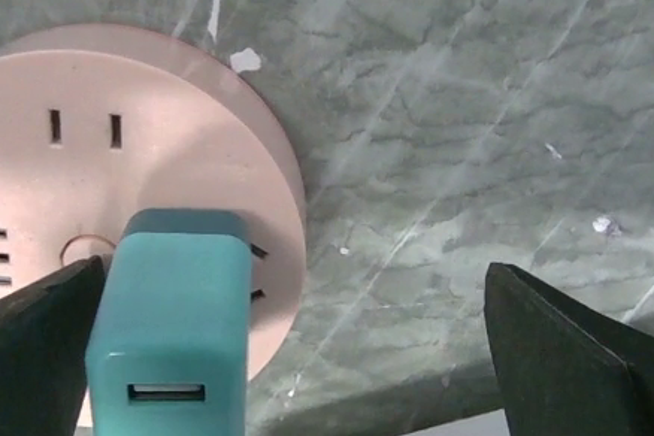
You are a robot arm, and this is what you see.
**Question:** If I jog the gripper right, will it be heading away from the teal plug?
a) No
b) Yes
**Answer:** b)

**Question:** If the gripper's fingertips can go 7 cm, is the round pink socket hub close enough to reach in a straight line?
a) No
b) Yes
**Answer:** b)

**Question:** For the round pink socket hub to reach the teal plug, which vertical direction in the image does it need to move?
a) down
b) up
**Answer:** a)

